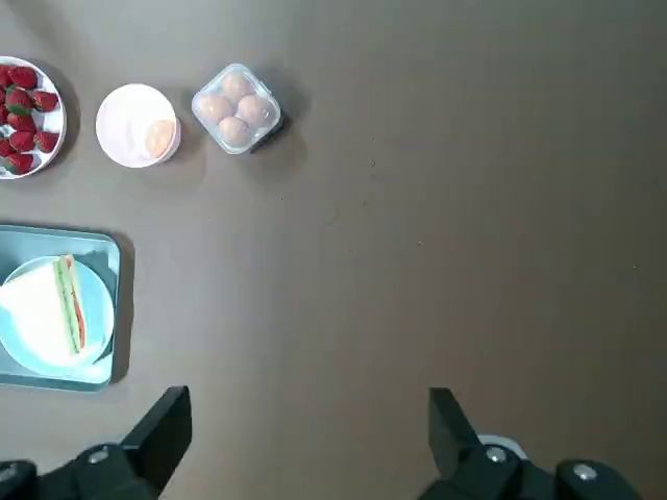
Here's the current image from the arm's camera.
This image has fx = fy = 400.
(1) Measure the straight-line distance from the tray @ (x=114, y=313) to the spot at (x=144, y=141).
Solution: Approximately 26.7cm.
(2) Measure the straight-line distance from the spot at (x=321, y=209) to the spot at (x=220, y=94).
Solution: Approximately 21.5cm.
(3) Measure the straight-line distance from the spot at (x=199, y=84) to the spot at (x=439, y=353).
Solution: Approximately 54.9cm.
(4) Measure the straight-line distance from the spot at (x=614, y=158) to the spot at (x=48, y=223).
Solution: Approximately 86.9cm.
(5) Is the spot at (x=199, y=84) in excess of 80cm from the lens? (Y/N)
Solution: N.
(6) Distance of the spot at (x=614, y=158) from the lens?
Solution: Approximately 58.9cm.
